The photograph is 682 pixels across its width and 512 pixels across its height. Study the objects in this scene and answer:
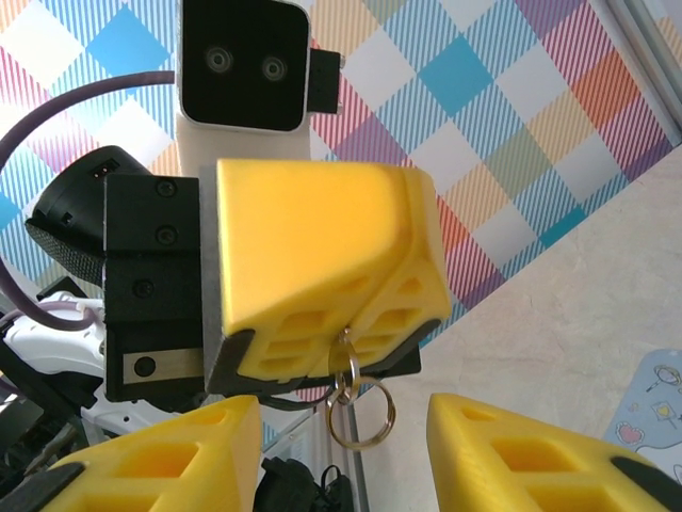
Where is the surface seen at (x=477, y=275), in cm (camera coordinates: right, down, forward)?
(25.4, 3.3, 74.9)

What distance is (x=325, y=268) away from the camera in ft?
0.229

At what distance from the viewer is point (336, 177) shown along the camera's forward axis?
0.072m

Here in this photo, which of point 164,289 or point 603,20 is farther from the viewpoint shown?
point 603,20

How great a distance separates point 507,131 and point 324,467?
607 mm

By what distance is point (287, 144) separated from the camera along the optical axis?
0.150 metres

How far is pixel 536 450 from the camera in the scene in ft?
0.231

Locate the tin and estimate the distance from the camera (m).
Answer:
[655, 405], 0.300 m

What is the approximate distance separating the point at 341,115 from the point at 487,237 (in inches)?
12.80

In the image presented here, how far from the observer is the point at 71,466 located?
0.063 metres

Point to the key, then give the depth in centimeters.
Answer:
[343, 362], 9.5 centimeters

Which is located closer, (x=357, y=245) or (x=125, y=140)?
(x=357, y=245)

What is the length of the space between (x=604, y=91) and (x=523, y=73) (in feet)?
0.465

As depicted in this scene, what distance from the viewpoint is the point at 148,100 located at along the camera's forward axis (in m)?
0.628

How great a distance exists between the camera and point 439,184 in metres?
0.698

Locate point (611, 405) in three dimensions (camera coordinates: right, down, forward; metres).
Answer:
(0.267, 0.144, 0.403)

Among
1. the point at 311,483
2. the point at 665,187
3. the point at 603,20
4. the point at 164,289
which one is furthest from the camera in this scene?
the point at 603,20

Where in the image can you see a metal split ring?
[361,412]

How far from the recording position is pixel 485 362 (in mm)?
571

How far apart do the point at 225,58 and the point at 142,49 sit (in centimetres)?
58.6
